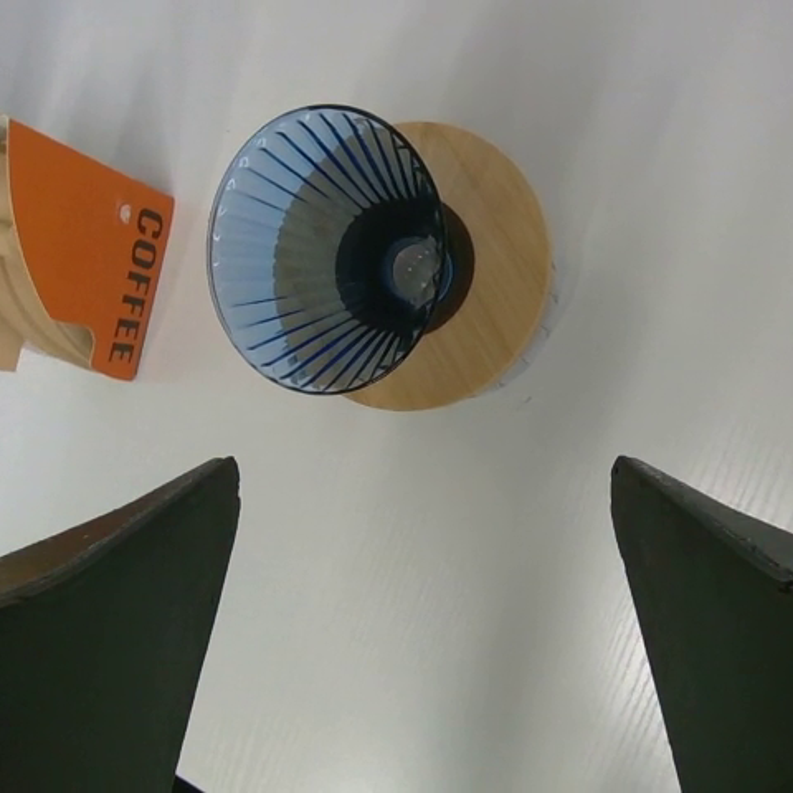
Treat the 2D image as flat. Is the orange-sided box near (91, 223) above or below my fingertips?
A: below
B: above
B
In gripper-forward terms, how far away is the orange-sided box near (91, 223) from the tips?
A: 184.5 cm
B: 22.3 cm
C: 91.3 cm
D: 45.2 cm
B
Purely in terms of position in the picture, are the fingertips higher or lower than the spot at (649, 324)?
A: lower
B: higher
A
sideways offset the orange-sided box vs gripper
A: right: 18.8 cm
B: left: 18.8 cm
B
